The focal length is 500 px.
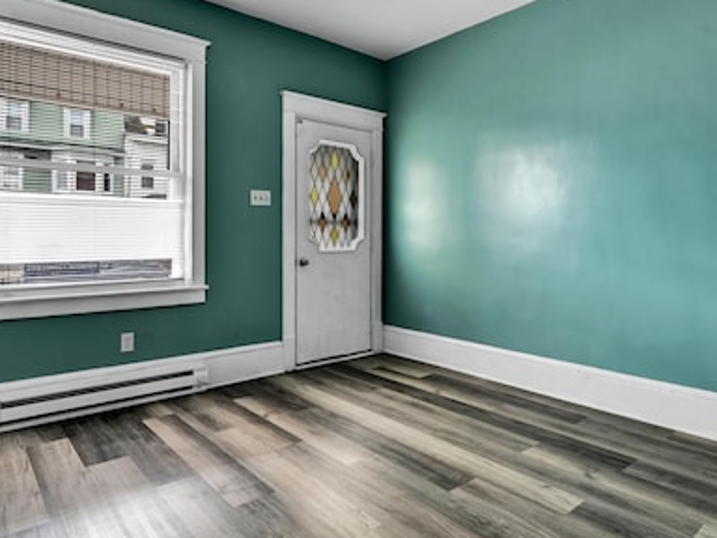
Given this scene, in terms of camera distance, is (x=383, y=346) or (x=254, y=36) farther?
(x=383, y=346)

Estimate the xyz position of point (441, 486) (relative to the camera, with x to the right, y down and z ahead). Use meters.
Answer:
(0.38, 0.97, 2.29)

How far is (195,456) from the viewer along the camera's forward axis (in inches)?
105

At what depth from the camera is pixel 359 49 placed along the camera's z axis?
14.8ft

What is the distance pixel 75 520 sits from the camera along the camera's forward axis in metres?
2.12

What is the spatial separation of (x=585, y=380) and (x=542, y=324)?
473 mm

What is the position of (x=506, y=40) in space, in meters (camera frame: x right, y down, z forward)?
(1.14, -1.75, 3.66)

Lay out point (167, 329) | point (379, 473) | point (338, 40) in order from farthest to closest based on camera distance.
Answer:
point (338, 40) > point (167, 329) > point (379, 473)

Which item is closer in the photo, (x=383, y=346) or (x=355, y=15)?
(x=355, y=15)

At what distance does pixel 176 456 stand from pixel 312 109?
283cm

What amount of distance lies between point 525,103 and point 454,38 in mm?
976

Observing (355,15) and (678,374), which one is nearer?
(678,374)

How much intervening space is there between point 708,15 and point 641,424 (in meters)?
2.38

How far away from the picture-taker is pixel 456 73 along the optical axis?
4.08m

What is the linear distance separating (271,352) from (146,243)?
1.27 metres

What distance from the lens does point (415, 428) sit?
9.76ft

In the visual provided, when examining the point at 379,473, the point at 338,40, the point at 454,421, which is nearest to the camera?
the point at 379,473

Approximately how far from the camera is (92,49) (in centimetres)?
322

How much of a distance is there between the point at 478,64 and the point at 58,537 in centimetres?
385

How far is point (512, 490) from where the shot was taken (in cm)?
224

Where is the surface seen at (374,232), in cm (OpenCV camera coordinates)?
(16, -36, 477)

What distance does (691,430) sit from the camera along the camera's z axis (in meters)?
2.79

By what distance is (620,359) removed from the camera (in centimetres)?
312
